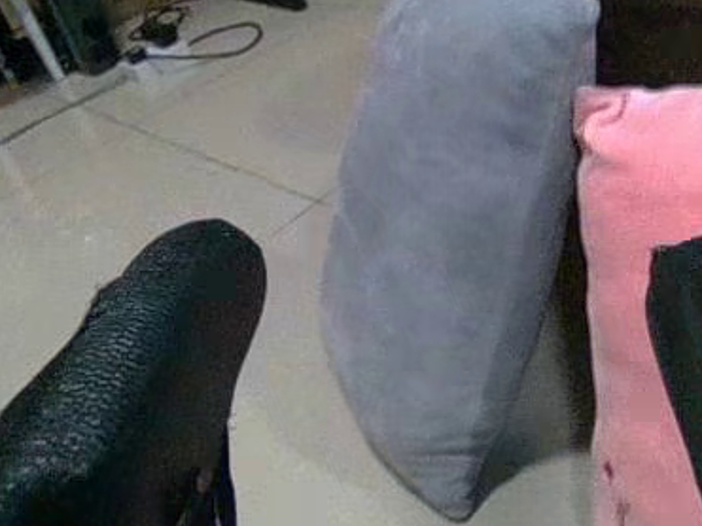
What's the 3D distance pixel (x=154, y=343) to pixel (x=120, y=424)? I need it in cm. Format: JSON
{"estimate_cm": 0.9}
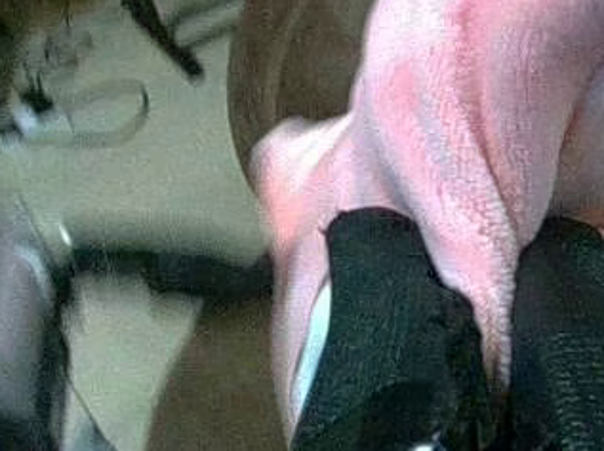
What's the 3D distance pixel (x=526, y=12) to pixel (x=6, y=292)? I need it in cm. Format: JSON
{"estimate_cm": 11.6}
